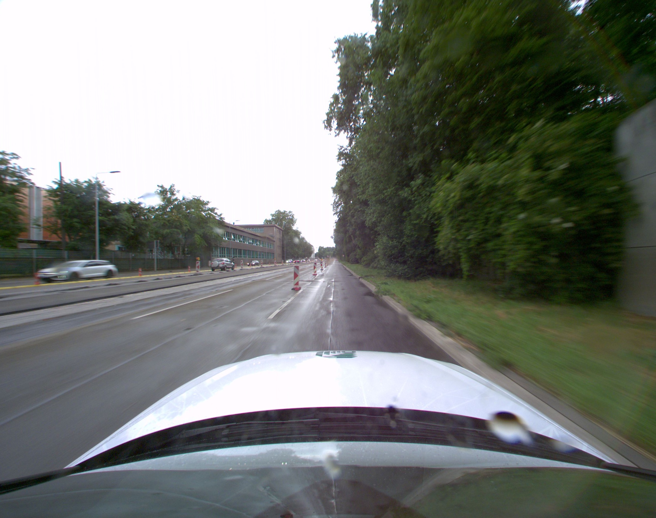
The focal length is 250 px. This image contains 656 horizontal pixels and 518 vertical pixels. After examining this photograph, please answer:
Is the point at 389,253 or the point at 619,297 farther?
the point at 389,253

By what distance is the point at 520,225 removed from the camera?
6.16 metres

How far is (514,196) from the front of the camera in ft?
20.9

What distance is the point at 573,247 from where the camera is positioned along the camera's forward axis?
665cm

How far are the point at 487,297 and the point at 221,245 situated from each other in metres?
58.1

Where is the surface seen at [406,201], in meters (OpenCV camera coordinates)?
(4.48, -3.32, 14.86)

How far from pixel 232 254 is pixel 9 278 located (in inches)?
1700

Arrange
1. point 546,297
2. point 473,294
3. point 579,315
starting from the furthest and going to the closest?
point 473,294
point 546,297
point 579,315

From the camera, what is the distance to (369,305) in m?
8.17

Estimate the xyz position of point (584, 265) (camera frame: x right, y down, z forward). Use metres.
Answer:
(7.75, 0.24, 7.56)

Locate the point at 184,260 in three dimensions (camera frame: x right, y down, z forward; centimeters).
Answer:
(-2629, 55, 4350)

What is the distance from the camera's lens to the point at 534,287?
8.85 m

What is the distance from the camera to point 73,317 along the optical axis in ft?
21.8

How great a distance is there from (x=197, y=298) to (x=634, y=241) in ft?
43.0

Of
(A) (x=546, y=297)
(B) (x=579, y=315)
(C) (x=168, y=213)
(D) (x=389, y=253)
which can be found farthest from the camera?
(C) (x=168, y=213)

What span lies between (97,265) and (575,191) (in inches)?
1040

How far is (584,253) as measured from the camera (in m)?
7.01

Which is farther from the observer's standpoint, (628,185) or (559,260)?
(559,260)

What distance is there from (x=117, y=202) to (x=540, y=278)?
37.5m

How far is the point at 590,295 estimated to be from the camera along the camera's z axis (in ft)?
22.1

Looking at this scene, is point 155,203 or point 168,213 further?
point 155,203

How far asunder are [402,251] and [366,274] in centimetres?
551

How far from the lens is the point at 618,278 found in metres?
6.04
